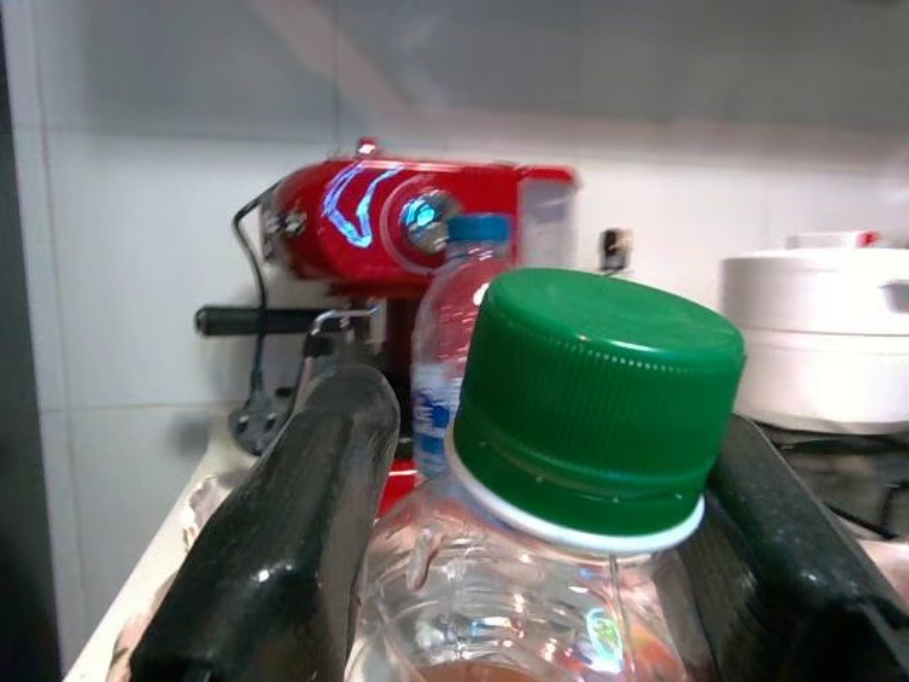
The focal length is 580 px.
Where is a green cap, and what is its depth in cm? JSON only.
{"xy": [601, 380], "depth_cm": 5.7}
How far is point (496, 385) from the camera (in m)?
0.063
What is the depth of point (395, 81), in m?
0.613
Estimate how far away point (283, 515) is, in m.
0.059
